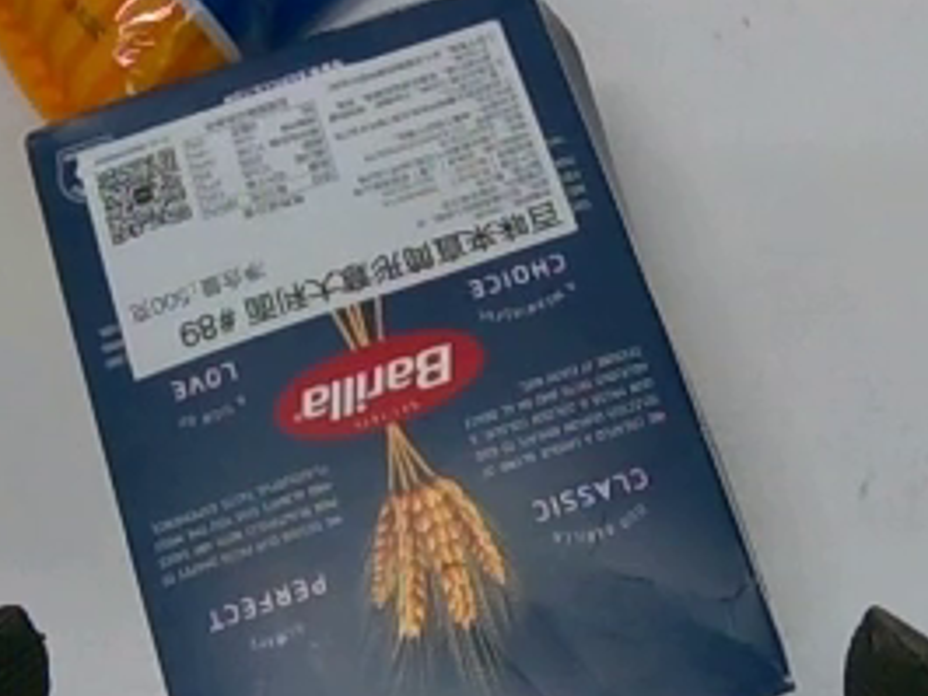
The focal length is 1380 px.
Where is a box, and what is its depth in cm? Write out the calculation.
Position in the image: (439, 550)
Opposite edges: (123, 516), (664, 335)
Span in the image = √((664 − 123)² + (516 − 335)²) = 570 px
Real span ≈ 13.5 cm
Distance = focal length × real span ÷ span in the image = 1380 × 13.5 ÷ 570 = 32.7 cm
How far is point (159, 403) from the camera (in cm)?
33.2
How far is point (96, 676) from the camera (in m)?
0.397
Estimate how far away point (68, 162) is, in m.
0.351
